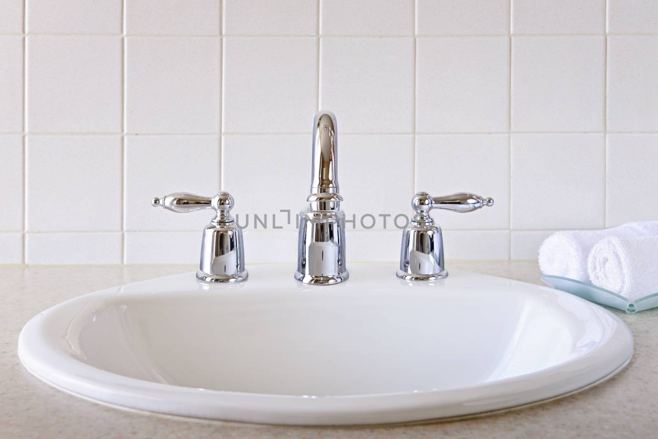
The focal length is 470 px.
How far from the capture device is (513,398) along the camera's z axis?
1.02ft

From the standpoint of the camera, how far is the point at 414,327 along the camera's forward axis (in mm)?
610

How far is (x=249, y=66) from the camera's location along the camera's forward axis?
2.67ft

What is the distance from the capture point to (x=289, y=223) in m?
0.82

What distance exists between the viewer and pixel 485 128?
2.69 feet

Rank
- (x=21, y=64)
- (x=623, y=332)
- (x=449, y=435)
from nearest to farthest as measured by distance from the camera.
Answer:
(x=449, y=435) → (x=623, y=332) → (x=21, y=64)

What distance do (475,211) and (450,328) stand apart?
0.29 metres

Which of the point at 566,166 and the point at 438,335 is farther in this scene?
the point at 566,166

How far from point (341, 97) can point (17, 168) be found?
0.57m

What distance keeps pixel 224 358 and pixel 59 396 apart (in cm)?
25

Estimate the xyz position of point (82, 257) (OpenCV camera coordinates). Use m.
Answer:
(-0.42, 0.07, 0.81)

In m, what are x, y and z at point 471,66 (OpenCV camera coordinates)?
(0.25, -0.26, 0.82)

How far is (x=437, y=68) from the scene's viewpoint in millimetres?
818

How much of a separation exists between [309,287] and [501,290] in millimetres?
251

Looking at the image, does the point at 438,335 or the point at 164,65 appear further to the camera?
the point at 164,65

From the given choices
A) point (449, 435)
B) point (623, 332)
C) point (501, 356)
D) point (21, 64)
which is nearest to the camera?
point (449, 435)

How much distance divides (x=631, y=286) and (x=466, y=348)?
199mm

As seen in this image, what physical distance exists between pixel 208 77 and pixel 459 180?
0.47 m

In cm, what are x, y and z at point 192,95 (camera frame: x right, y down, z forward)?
(-23, -21, 81)

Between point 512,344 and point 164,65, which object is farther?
point 164,65

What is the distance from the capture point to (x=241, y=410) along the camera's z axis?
290 millimetres

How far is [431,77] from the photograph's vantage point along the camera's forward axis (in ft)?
2.68

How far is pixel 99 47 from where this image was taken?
813mm
